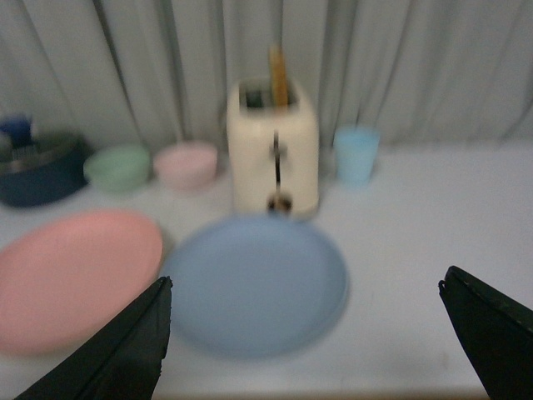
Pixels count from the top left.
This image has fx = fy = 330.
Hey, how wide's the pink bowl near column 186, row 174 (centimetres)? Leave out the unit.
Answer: 11.6
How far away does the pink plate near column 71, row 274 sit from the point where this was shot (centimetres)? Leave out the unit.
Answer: 43.8
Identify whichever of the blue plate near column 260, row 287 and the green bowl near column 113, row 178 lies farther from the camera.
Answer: green bowl
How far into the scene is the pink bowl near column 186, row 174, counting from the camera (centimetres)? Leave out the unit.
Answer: 57.3
